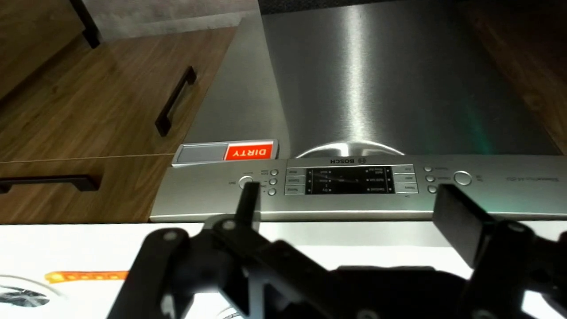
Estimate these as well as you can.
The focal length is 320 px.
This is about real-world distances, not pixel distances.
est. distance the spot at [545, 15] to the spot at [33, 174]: 46 inches
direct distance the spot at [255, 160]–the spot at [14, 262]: 15 inches
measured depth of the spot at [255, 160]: 20 inches
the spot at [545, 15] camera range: 30 inches
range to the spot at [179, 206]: 19 inches
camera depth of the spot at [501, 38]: 28 inches
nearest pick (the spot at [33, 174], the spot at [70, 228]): the spot at [70, 228]
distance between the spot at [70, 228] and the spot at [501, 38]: 36 inches
